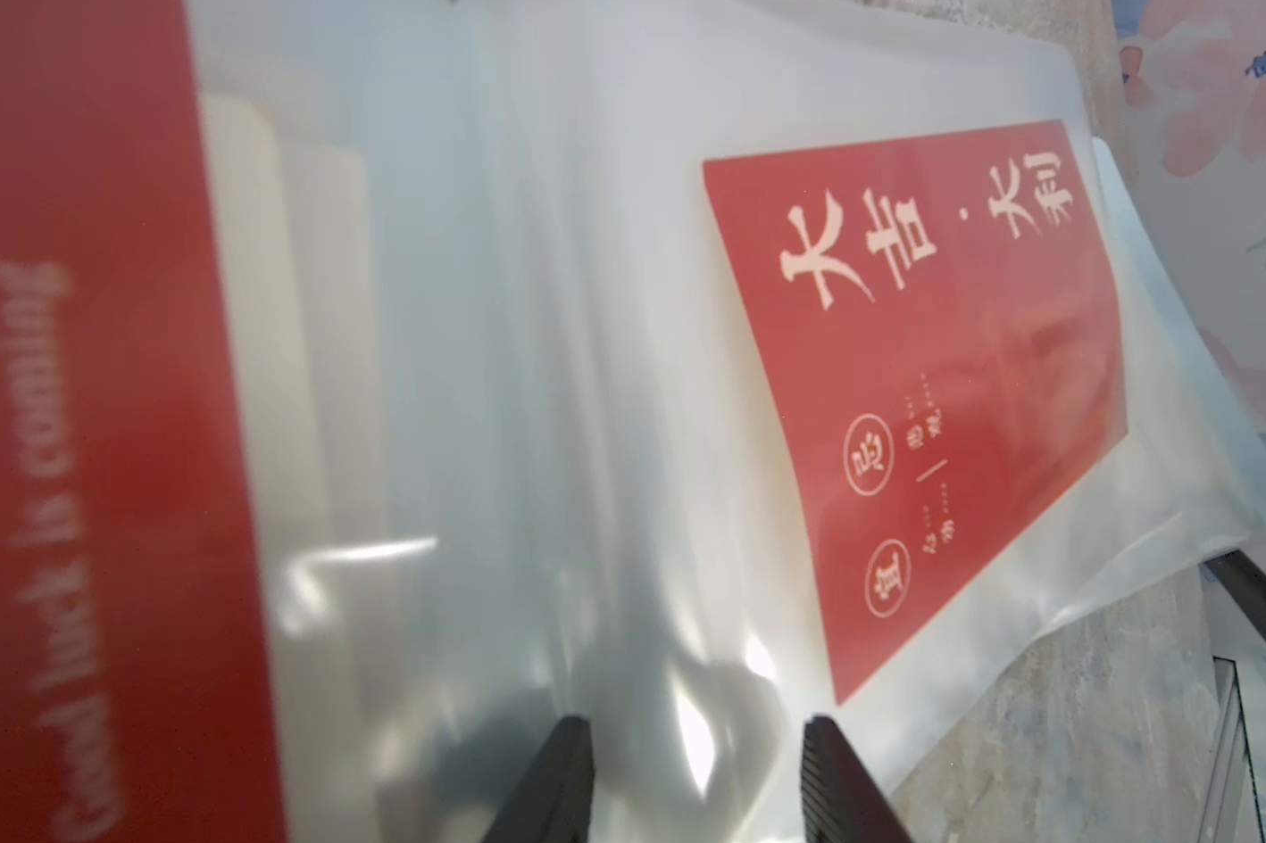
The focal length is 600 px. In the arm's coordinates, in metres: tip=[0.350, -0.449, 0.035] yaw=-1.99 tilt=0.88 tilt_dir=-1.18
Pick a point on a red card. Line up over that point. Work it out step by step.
Red card: pixel (921, 265)
Where the gripper would land: (699, 738)
Offset right in the image ≈ 0.058 m
Offset up in the image ≈ 0.083 m
Image right, in the arm's axes = (cos(yaw), sin(yaw)) = (cos(-1.99), sin(-1.99)) = (-0.407, -0.913)
Image up, in the arm's axes = (-sin(yaw), cos(yaw)) = (0.913, -0.407)
Move = offset right * image right + offset up * image up = 0.058 * (-0.407, -0.913) + 0.083 * (0.913, -0.407) = (0.052, -0.087) m
Target = tip + move = (0.350, -0.449) + (0.052, -0.087) = (0.402, -0.536) m
Length of the move = sqrt(0.052^2 + (-0.087)^2) = 0.101 m
Lined up to begin with (within 0.02 m)? 0.101 >= 0.02, so no
